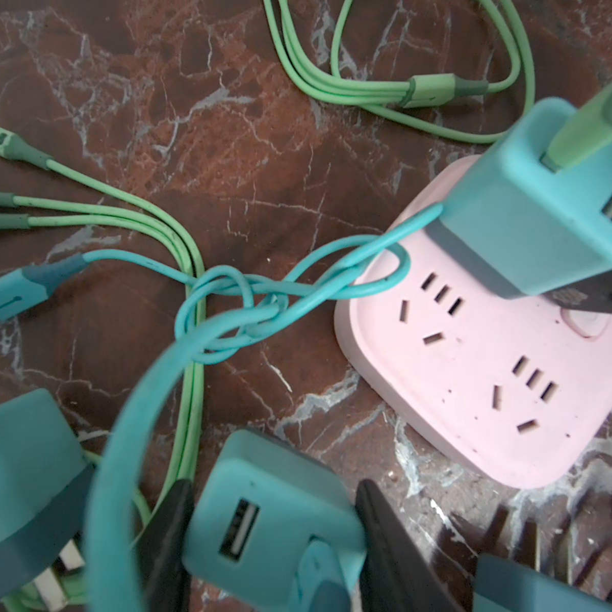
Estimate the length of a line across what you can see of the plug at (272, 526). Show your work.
Real size ≈ 3.9 cm
Endpoints: (203, 492), (360, 571)
Apparent size = √((360 − 203)² + (571 − 492)²) = 176 px
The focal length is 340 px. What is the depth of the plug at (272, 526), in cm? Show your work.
Distance = focal length × real size / apparent size = 340 × 3.9 / 176 = 7.5 cm
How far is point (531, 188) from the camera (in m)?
0.083
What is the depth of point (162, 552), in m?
0.069
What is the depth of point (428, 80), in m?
0.156
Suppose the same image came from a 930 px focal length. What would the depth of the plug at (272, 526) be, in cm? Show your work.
Distance = focal length × real size / apparent size = 930 × 3.9 / 176 = 20.6 cm
